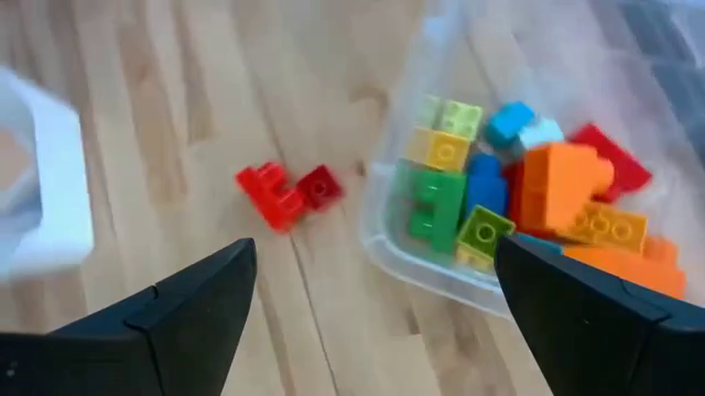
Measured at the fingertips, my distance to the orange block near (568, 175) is twenty-one centimetres.
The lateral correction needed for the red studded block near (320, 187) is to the left.
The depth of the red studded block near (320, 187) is thirty-two centimetres.
